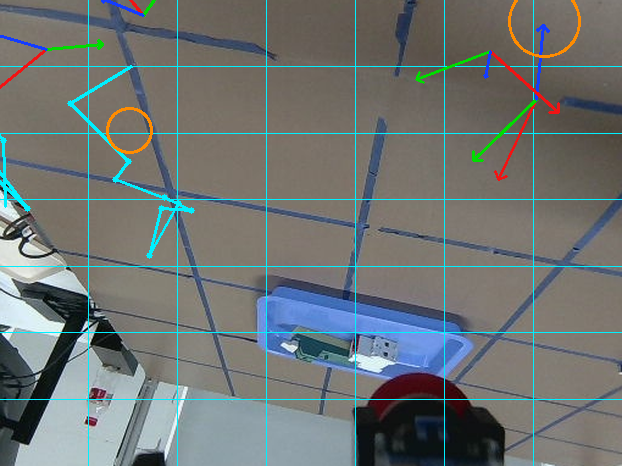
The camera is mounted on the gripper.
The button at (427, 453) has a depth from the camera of 0.151 m.
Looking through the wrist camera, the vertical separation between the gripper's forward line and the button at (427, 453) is 0.007 m up.
